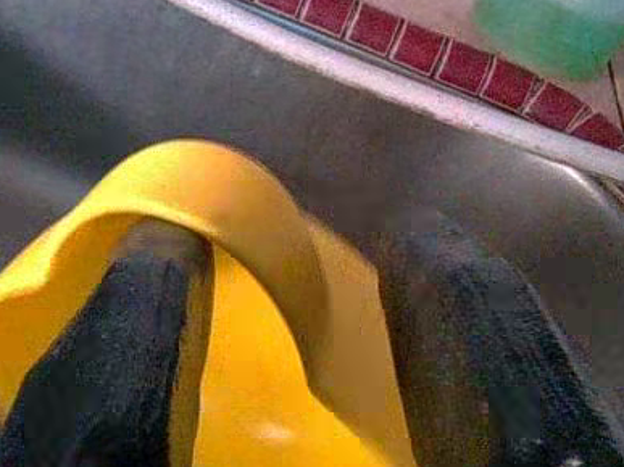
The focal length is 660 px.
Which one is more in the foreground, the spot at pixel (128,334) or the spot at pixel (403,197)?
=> the spot at pixel (128,334)
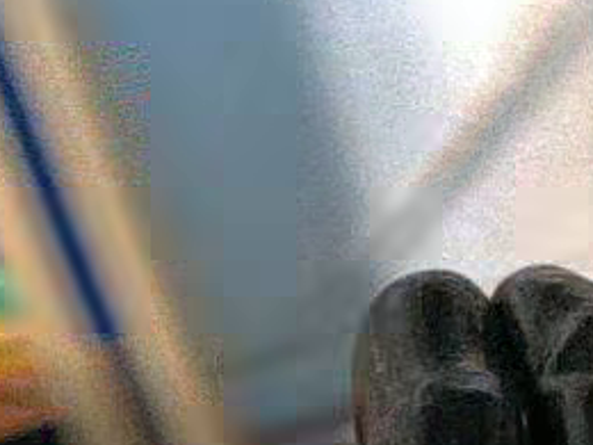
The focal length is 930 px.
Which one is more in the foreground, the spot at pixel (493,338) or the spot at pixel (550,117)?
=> the spot at pixel (493,338)
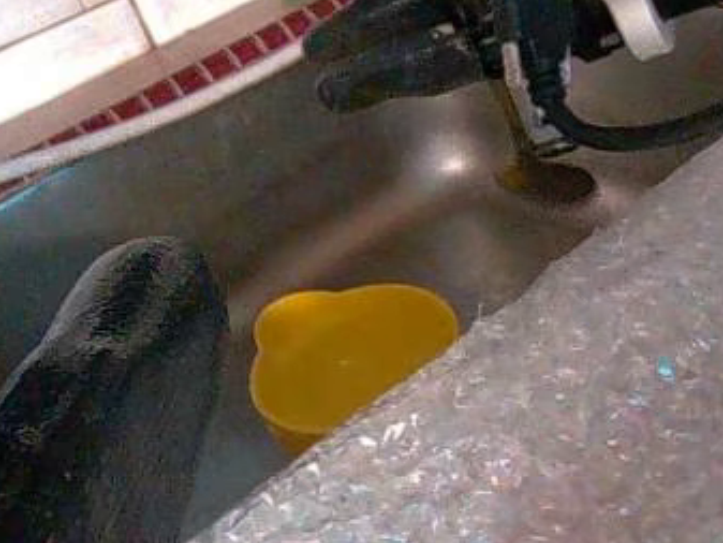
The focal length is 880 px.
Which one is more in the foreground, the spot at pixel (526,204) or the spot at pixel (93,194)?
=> the spot at pixel (93,194)
